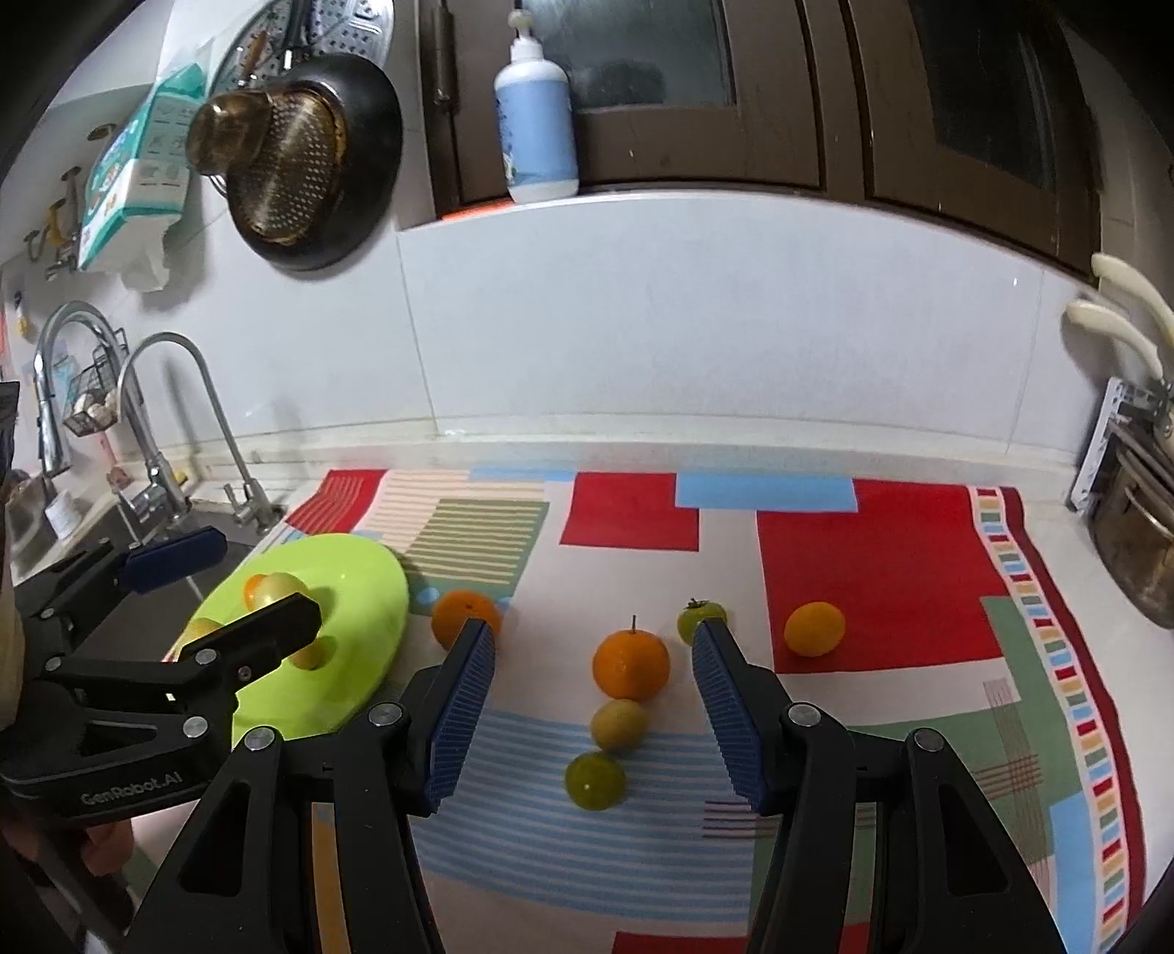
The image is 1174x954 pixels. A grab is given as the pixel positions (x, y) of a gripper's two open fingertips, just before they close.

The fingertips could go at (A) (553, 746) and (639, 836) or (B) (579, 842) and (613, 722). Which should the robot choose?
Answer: A

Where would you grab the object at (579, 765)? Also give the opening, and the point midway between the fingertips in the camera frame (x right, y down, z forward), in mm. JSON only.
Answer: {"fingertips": [[531, 779], [665, 794]], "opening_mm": 64, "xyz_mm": [1, 133, 182]}

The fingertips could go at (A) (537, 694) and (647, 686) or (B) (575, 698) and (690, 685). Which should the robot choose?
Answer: B

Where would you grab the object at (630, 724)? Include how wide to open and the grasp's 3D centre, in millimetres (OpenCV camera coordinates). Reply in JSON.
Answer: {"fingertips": [[574, 702], [690, 698]], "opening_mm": 61, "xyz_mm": [20, 102, 218]}

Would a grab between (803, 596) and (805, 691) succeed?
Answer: Yes

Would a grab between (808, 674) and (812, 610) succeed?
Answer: Yes

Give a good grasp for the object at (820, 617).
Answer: [[801, 600], [816, 686]]

